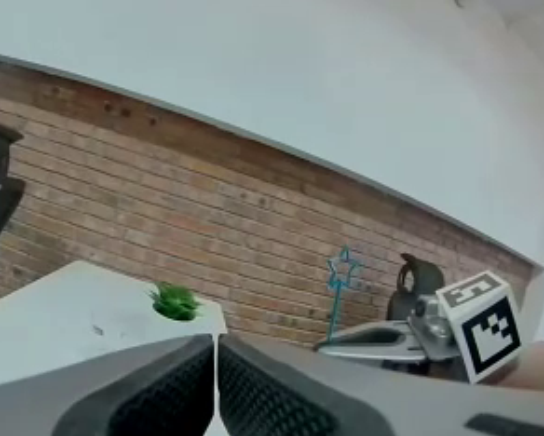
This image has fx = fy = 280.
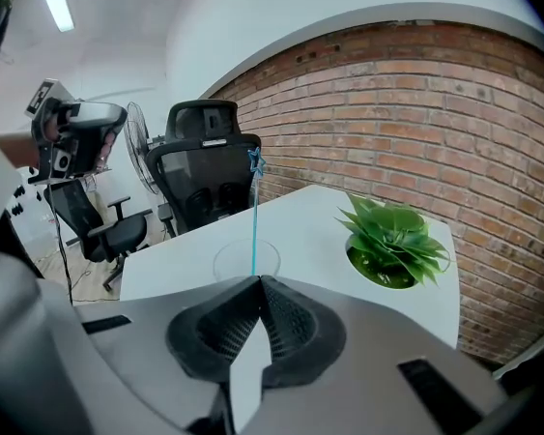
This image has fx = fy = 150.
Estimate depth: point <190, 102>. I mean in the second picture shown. ~39.3 cm.
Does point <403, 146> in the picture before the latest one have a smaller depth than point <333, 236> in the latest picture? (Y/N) N.
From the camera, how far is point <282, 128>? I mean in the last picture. ~73.3 cm.
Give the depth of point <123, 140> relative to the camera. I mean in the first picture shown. ~97.9 cm.
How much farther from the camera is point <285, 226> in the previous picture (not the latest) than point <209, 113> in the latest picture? 80.2 cm.
